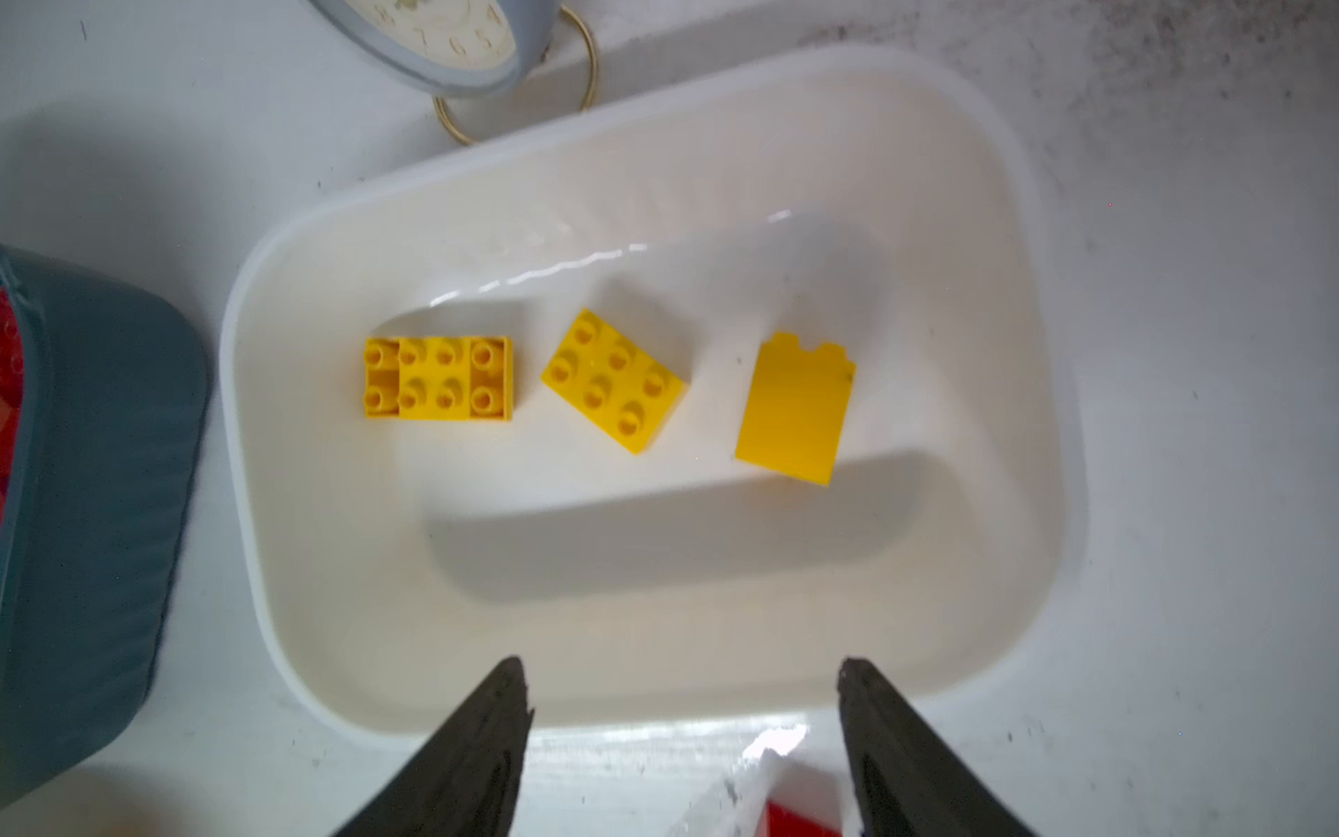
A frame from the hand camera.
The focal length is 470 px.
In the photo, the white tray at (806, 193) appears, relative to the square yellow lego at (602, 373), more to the right.
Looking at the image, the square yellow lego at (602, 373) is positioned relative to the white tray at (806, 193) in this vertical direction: down.
